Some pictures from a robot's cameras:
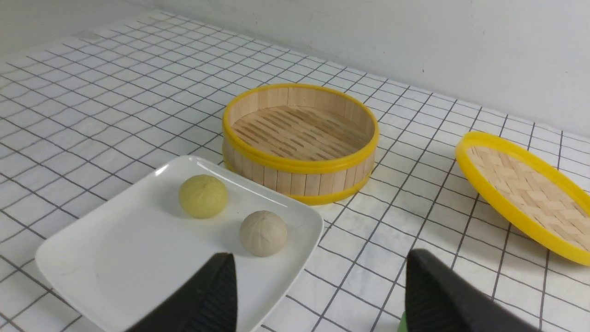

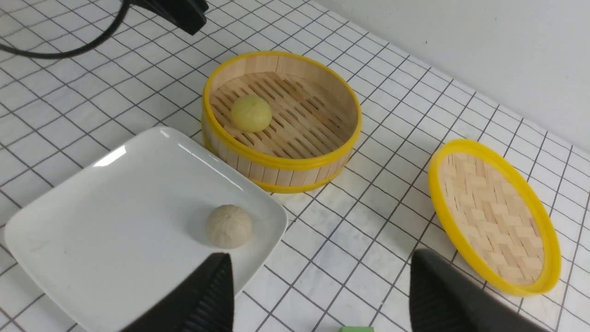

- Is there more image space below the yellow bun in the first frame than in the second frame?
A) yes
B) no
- B
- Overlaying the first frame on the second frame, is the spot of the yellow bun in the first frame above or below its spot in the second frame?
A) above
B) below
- B
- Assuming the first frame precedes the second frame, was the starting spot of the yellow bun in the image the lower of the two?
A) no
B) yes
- B
